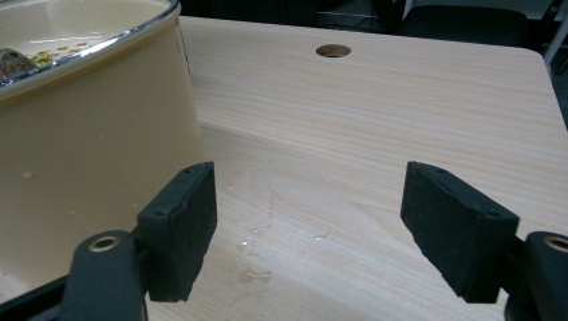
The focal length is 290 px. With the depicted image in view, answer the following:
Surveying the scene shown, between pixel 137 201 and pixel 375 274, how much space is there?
13.8 centimetres

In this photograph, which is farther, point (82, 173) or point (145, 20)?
point (145, 20)

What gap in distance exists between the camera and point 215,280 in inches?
6.83

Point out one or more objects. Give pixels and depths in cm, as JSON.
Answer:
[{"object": "cream container", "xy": [94, 134], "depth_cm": 11.6}]

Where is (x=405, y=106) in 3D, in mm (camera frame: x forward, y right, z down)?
(301, 126, -56)

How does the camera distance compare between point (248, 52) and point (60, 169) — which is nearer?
point (60, 169)

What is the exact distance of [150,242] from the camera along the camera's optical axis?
0.07 metres

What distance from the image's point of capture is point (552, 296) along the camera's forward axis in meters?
0.05

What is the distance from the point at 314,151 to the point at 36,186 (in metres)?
0.19

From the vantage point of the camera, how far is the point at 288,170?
0.24 m

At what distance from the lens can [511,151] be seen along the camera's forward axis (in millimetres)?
241

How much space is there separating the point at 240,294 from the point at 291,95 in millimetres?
225

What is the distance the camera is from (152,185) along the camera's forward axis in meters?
0.15

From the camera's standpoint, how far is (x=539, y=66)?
1.141ft

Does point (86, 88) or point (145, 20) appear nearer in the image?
point (86, 88)

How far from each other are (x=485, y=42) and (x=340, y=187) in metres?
1.02

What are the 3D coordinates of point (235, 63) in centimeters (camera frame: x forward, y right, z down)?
(40.6, -6.8, -13.5)

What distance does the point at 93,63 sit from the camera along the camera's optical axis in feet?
0.34
